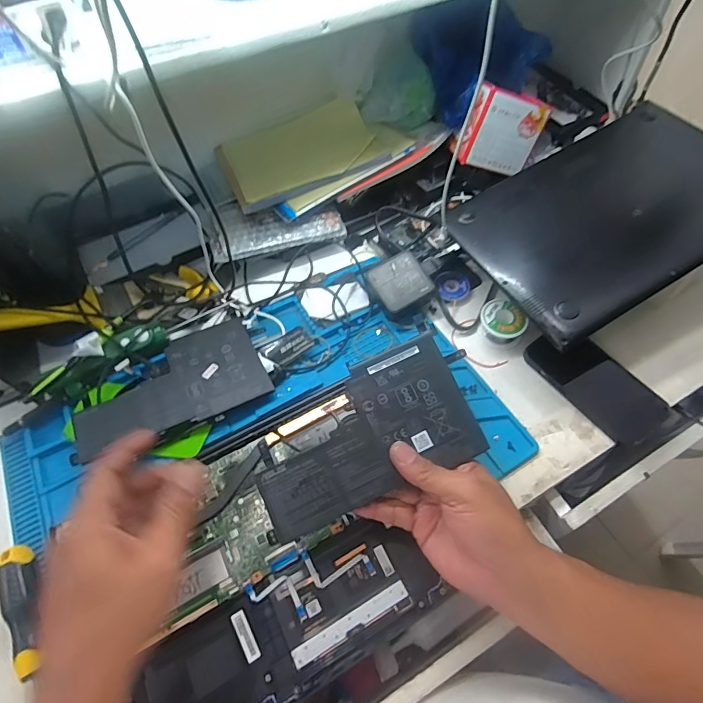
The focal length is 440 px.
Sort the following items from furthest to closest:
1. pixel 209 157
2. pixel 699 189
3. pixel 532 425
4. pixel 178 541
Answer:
pixel 209 157
pixel 699 189
pixel 532 425
pixel 178 541

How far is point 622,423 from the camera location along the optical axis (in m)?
0.710

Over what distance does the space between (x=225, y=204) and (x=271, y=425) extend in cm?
31.3

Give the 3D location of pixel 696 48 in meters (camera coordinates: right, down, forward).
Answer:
(1.108, -0.971, 1.333)

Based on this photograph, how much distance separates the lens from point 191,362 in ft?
1.620

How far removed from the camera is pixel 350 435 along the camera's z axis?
375mm

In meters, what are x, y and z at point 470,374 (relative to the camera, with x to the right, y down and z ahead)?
(0.137, 0.026, 0.493)

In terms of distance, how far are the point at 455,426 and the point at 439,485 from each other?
61 millimetres

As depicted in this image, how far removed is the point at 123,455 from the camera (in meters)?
0.337

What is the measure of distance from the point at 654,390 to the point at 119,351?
0.587 meters

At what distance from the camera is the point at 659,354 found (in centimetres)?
48.8

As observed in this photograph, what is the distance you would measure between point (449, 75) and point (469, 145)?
95 millimetres

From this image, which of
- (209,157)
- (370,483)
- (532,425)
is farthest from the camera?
(209,157)

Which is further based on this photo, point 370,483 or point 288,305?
point 288,305

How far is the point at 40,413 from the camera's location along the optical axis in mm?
494

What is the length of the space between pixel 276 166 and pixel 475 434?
1.425 ft

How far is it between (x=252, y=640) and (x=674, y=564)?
3.587ft

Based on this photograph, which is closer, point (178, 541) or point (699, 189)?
point (178, 541)

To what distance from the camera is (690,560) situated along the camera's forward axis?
100.3 centimetres

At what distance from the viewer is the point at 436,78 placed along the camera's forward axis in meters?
0.581

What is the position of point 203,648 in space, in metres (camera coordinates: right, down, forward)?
(-0.120, 0.243, 0.369)

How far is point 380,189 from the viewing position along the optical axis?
62.6cm

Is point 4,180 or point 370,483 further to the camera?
point 4,180
